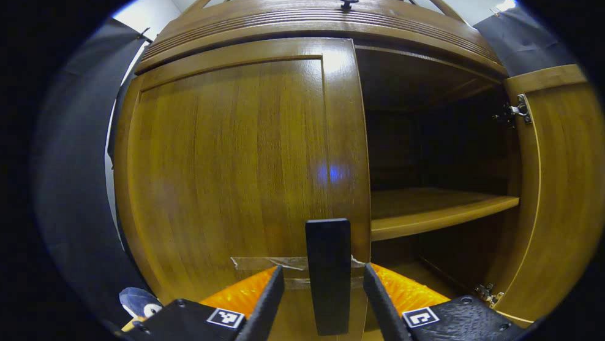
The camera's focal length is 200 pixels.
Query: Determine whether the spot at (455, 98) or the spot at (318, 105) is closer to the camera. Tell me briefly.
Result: The spot at (318, 105) is nearer.
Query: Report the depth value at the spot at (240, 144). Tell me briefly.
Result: Close to 159 millimeters.
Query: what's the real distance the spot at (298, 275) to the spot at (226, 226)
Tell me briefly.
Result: approx 80 millimeters
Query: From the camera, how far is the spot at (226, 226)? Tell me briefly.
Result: Somewhere near 158 millimeters.
